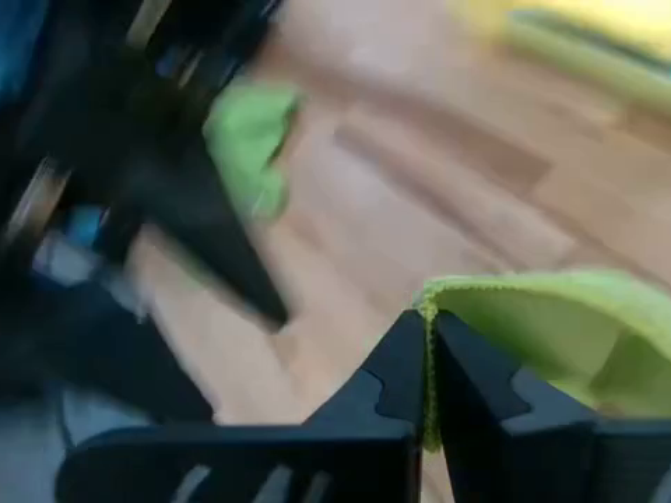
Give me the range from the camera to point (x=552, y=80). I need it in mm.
359
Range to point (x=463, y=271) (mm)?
369
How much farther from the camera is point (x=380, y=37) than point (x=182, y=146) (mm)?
356
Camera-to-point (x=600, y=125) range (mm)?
328
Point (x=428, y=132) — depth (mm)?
424
